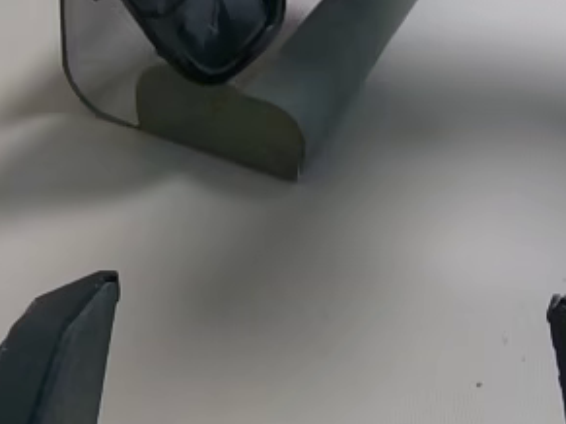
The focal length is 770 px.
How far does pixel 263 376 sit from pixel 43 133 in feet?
0.386

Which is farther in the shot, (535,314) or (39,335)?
(535,314)

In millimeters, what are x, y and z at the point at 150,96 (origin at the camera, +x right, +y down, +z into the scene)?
(-43, -37, 248)

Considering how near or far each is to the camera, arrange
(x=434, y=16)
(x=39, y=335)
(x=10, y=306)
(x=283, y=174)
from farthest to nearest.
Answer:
(x=434, y=16), (x=283, y=174), (x=10, y=306), (x=39, y=335)

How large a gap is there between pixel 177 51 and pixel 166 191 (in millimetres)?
49

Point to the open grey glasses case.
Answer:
(298, 72)

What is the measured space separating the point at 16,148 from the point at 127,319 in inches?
3.17

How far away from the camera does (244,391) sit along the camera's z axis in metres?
0.191

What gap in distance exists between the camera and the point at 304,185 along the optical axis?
247 millimetres

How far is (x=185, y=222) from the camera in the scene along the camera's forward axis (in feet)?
0.757

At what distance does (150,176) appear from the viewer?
24.4 centimetres

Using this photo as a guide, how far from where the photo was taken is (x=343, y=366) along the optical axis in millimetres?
199

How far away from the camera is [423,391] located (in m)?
0.195

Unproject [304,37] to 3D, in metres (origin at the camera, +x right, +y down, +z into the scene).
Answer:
(0.007, -0.057, 0.260)

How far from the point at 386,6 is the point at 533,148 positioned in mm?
76

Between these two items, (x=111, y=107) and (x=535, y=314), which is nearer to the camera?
(x=535, y=314)

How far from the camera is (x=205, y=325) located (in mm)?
204

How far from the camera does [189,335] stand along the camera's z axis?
20.1 cm
